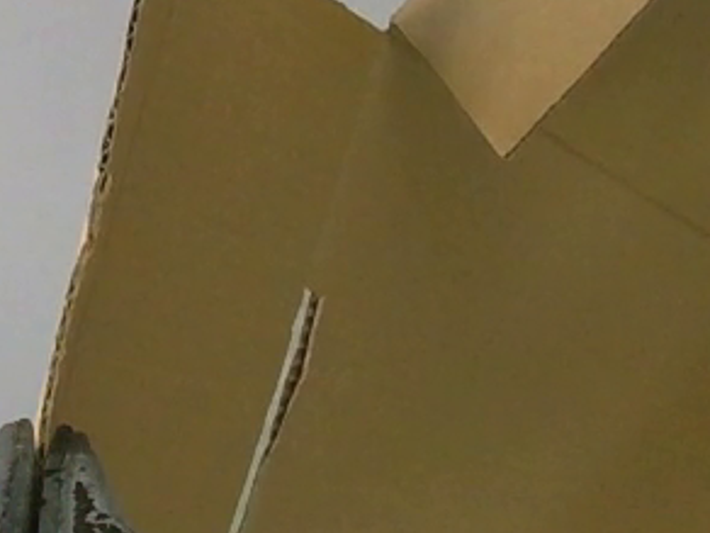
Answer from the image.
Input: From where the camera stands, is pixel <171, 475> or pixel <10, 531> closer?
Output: Pixel <10, 531>
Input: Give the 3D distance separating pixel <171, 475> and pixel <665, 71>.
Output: 6.5 inches
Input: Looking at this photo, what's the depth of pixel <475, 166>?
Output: 10.6 inches
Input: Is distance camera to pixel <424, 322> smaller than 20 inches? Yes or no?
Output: Yes
